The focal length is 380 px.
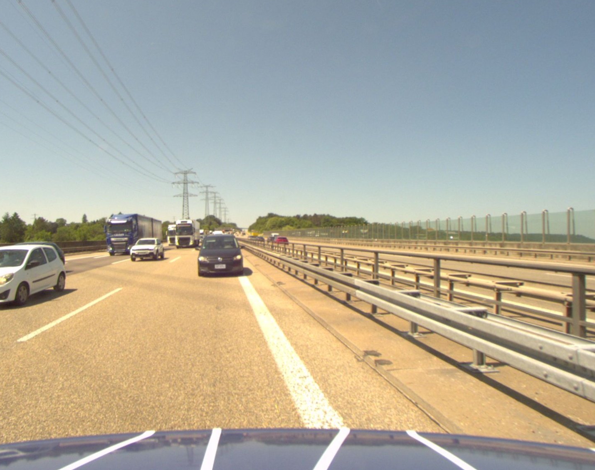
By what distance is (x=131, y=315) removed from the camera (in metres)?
7.61

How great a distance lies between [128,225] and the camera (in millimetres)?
33327

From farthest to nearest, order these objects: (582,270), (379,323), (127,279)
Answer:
(582,270) → (127,279) → (379,323)

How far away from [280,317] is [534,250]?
2948 centimetres

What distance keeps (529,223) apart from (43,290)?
3541cm

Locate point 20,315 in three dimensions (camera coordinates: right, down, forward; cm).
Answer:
(-634, 184, 749)

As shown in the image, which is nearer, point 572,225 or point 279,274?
point 279,274

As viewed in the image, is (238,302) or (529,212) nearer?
(238,302)

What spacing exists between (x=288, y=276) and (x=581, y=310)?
9175mm

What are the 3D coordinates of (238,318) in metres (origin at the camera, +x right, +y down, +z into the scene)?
(-1.28, 1.69, 7.52)

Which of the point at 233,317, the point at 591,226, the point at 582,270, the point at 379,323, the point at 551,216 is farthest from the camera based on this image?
the point at 551,216

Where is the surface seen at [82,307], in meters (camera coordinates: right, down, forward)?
(-5.38, 1.82, 8.49)

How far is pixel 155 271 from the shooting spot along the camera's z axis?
1721cm

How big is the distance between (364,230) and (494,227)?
30.0 m

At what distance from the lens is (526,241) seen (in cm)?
3440

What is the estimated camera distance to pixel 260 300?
378 inches

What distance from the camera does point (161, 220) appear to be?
159ft

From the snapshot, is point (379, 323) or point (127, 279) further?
point (127, 279)

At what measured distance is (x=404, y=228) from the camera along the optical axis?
54.1 metres

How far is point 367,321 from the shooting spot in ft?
23.3

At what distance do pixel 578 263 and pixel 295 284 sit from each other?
76.2 ft

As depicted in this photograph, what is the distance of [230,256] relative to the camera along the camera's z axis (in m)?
14.1

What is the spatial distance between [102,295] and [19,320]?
3.38 m
